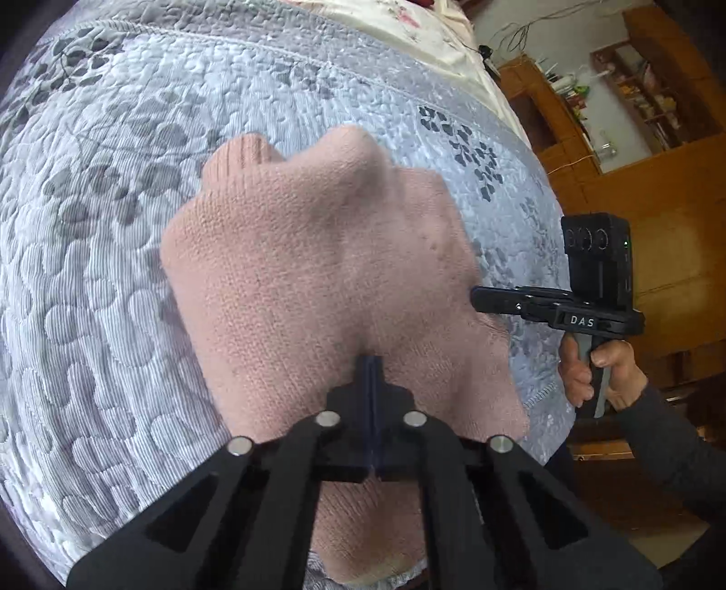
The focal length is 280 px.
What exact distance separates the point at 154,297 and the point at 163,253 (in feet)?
0.135

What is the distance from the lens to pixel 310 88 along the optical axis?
0.248 meters

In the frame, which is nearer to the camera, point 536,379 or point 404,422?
point 404,422

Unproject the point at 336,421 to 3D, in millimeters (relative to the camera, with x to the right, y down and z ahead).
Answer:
(-9, 37, 78)

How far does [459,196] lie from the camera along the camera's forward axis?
330 millimetres

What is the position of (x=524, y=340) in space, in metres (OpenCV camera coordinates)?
(0.222, 0.059, 0.339)

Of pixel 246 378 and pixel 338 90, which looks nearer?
pixel 246 378

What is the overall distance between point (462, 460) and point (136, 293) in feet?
0.512

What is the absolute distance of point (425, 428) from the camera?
0.074 meters

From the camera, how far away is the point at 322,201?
4.11 inches

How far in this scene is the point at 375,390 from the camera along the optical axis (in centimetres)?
9.4

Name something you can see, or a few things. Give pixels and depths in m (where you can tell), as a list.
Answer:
- grey-blue quilted bedspread (114, 254)
- pink knitted garment (313, 272): 0.103 m

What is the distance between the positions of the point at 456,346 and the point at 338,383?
0.089 metres

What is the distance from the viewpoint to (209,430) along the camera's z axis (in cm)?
11.1

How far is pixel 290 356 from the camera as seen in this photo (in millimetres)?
95

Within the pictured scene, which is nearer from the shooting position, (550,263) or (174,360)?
(174,360)

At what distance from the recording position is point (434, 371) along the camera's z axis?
0.472 ft

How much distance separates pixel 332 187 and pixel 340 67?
0.326 metres
